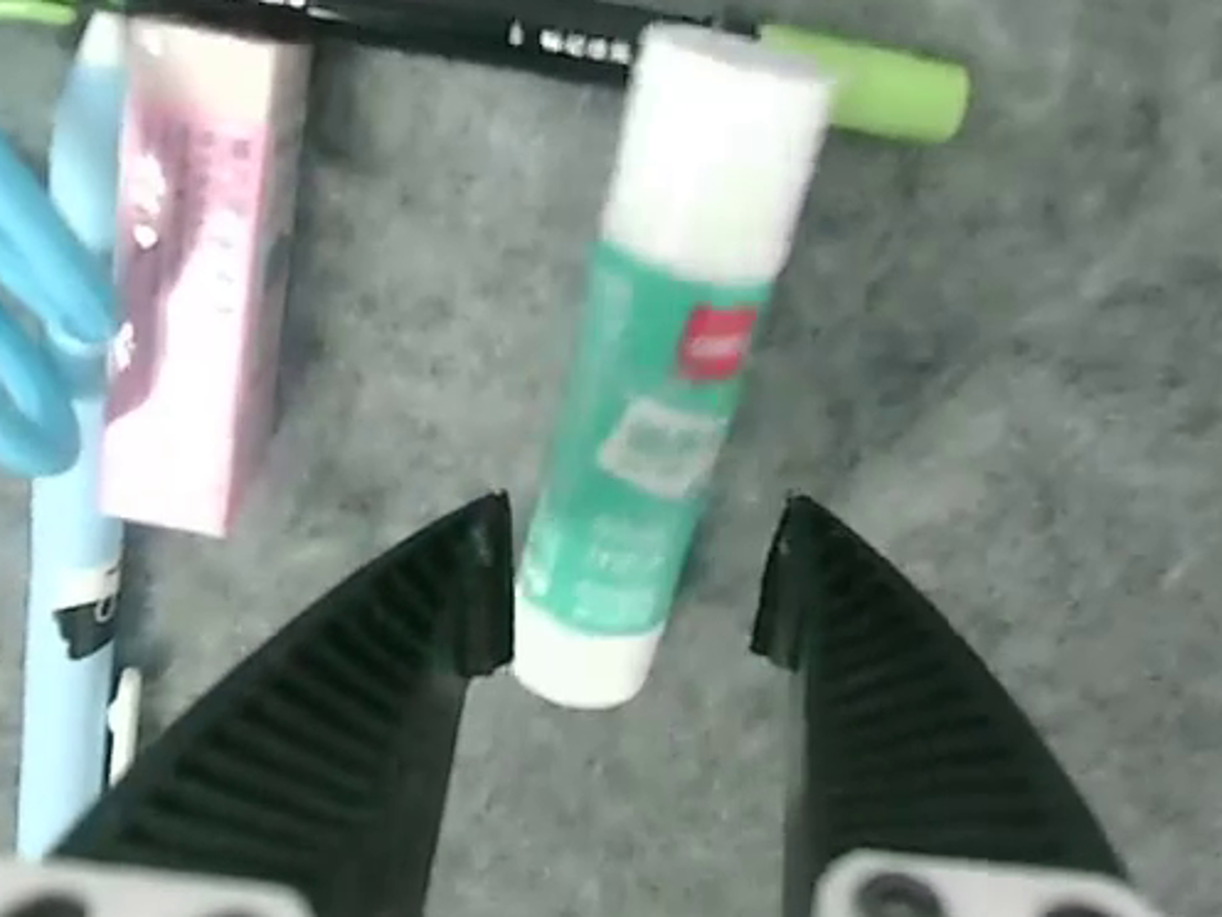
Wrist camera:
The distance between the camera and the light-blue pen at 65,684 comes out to 0.166 m.
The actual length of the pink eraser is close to 0.065 m.
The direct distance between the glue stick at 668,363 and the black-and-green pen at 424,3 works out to 0.052 m.
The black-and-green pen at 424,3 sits 0.132 m from the camera.
